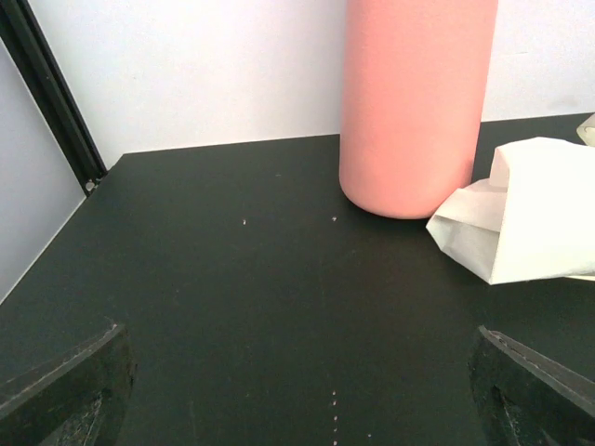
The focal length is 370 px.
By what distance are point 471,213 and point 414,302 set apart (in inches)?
3.25

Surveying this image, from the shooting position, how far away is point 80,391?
0.073 metres

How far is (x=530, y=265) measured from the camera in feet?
0.751

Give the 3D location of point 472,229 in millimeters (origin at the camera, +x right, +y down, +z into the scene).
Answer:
(129, 3, 269)

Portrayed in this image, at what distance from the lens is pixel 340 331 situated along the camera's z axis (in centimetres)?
24.1

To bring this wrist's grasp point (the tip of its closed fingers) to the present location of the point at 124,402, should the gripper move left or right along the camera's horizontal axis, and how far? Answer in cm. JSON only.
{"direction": "left", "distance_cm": 4.5}

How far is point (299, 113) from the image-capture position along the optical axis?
470 millimetres

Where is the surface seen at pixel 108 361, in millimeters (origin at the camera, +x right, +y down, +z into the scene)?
(-44, 31, 83)

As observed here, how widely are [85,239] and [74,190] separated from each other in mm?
172

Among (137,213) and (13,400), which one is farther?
(137,213)

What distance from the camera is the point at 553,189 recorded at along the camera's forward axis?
9.07 inches

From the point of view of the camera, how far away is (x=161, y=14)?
40.1 centimetres

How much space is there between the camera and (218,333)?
249 millimetres

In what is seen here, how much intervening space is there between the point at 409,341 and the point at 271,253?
13.3 cm

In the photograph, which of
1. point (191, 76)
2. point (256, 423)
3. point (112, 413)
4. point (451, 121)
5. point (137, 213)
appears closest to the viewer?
point (112, 413)

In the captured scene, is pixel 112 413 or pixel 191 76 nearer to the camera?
pixel 112 413

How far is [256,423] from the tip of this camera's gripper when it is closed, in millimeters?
130

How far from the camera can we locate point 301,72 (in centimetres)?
43.8

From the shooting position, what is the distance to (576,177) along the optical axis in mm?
235

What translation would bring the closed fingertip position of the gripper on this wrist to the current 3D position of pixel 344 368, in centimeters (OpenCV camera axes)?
(2.7, 5.3, 12.4)

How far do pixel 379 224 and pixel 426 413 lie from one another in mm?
168

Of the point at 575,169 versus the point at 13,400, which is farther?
the point at 575,169

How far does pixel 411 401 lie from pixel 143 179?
1.246ft

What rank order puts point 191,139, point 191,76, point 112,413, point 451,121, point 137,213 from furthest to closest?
point 191,139 > point 191,76 > point 137,213 > point 451,121 > point 112,413

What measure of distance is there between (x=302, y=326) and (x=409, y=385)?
0.251ft

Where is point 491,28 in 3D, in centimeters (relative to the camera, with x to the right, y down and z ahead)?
(13.2, -13.6, 24.7)

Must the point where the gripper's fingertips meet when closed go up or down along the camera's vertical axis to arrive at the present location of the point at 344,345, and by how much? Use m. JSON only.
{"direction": "down", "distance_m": 0.043}
